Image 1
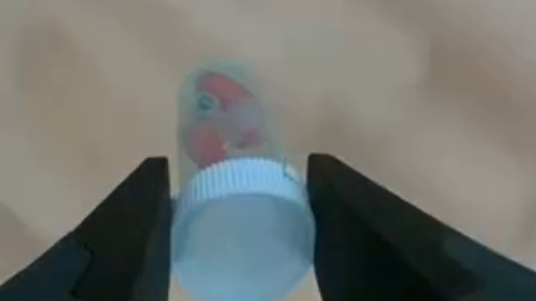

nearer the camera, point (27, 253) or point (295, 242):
Point (295, 242)
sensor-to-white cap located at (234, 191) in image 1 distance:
4 inches
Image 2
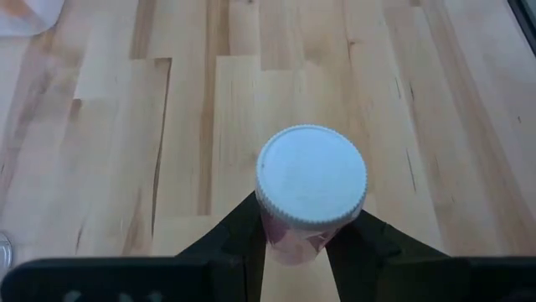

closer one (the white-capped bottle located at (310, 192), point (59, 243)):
The white-capped bottle located at (310, 192)
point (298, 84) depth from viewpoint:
10 inches
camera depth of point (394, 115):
10 inches
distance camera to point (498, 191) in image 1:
10 inches
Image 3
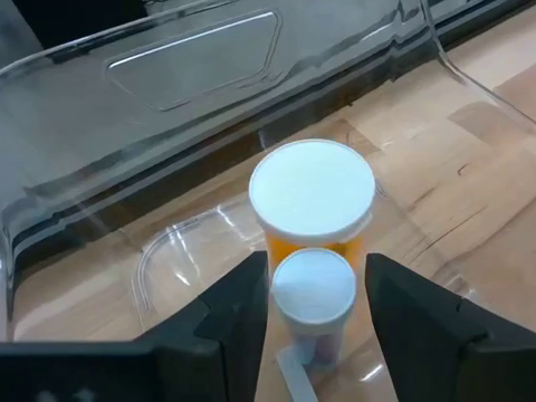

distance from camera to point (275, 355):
6 inches
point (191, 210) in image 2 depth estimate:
8 inches
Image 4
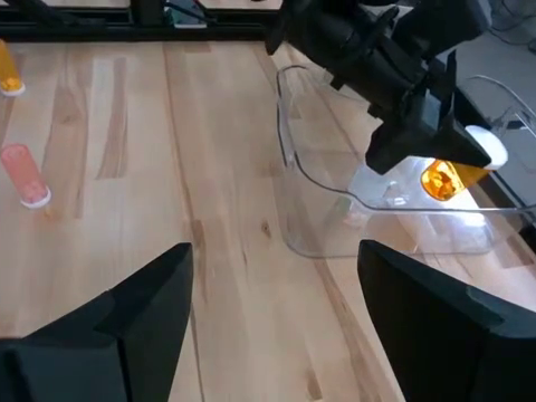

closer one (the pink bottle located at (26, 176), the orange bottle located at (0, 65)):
The pink bottle
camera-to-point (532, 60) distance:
106 inches
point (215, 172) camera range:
16 inches
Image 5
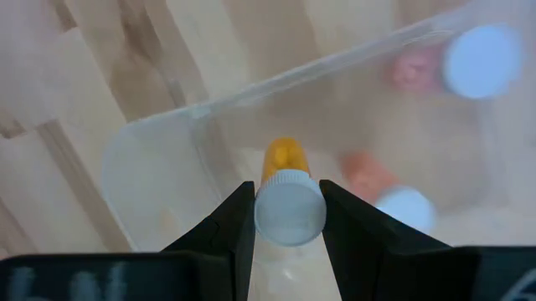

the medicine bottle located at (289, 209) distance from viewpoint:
4 inches
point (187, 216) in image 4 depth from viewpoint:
14 inches
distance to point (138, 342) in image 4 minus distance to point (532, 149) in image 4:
-12 inches
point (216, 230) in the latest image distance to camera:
3 inches
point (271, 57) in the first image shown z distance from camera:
10 inches
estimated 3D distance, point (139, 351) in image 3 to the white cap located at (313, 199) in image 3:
4 inches
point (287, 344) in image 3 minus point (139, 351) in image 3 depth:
5 inches
